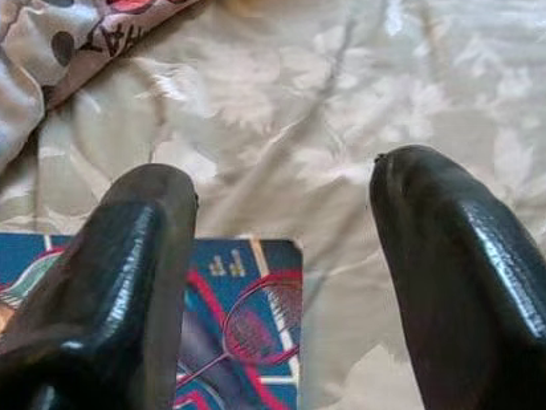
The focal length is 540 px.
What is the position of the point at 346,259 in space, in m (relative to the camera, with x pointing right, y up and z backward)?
(0.042, -0.032, -0.303)

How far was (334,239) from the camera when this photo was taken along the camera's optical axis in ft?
1.020

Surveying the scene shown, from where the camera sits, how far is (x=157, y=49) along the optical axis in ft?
1.336

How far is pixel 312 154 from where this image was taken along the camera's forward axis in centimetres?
34.8

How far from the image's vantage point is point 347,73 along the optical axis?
394 mm

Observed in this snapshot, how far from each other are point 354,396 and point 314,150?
0.161 metres

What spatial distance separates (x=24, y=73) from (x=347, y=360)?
0.265m

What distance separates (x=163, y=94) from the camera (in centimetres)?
37.9

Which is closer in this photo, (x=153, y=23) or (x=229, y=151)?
(x=229, y=151)

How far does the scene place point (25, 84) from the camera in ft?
1.121

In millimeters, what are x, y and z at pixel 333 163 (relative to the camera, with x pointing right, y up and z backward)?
(38, 26, -344)

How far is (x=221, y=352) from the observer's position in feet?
0.855

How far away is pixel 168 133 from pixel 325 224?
0.125 meters

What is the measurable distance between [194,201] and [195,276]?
190 millimetres

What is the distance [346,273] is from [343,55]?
0.186 metres

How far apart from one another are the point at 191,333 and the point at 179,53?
22.7 cm

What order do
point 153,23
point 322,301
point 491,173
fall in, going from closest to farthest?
point 322,301 < point 491,173 < point 153,23

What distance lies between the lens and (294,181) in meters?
0.336

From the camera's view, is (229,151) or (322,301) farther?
(229,151)

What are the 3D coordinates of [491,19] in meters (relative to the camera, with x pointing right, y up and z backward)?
(0.174, 0.147, -0.429)

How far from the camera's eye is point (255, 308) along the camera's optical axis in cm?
27.3

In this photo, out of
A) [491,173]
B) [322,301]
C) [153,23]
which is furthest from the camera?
[153,23]

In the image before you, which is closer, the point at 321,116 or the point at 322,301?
the point at 322,301
